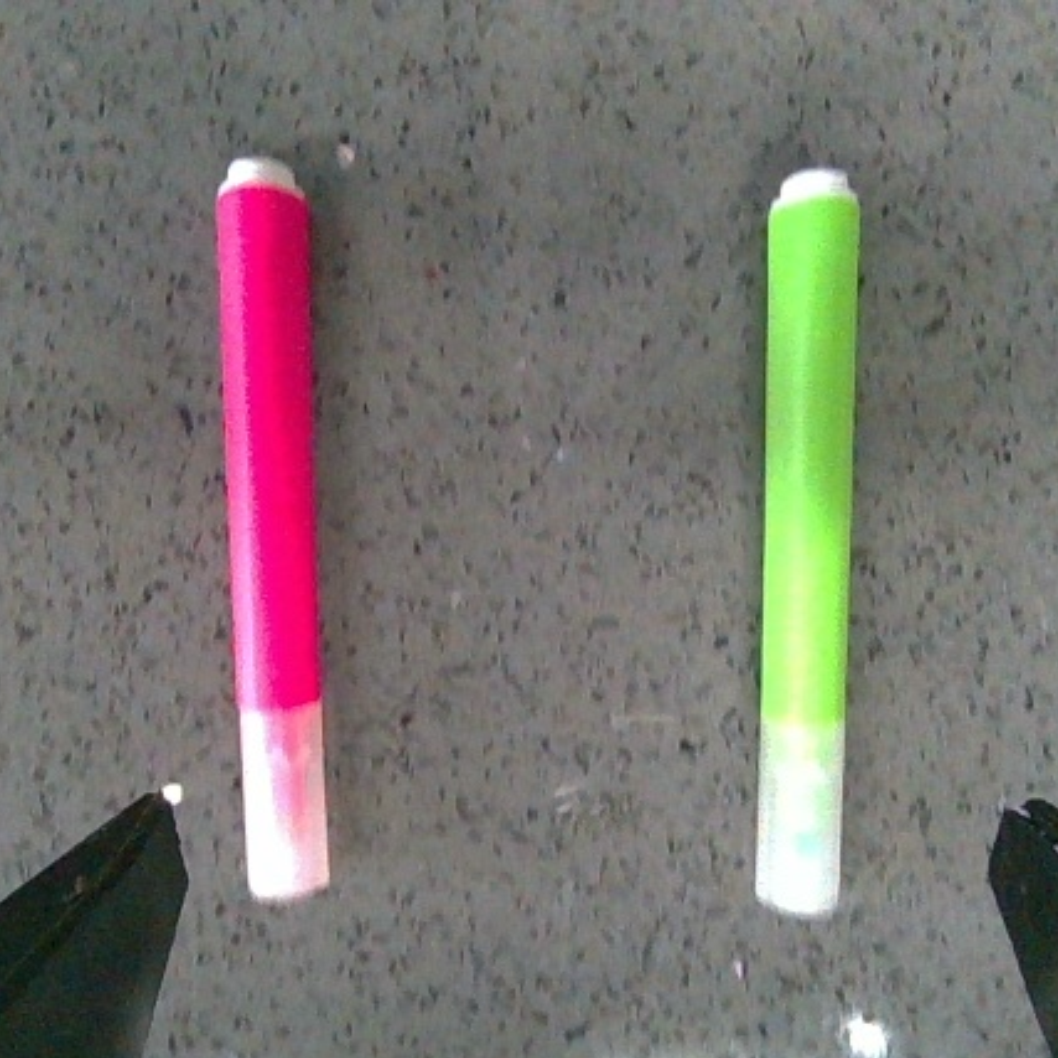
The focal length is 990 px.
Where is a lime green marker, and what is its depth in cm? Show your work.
Pixel: (813, 241)
Edge pixels: (800, 912), (815, 169)
Size in pixels = √((815 - 800)² + (912 - 169)²) = 743 px
Actual size ≈ 13.0 cm
Depth = focal length · actual size / size in pixels = 990 · 13.0 / 743 = 17.3 cm
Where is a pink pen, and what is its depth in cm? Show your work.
Pixel: (261, 211)
Edge pixels: (260, 159), (283, 897)
Size in pixels = √((283 - 260)² + (897 - 159)²) = 738 px
Actual size ≈ 13.0 cm
Depth = focal length · actual size / size in pixels = 990 · 13.0 / 738 = 17.4 cm
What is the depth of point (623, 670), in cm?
18.4
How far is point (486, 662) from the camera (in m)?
0.18
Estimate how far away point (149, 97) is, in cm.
18.1
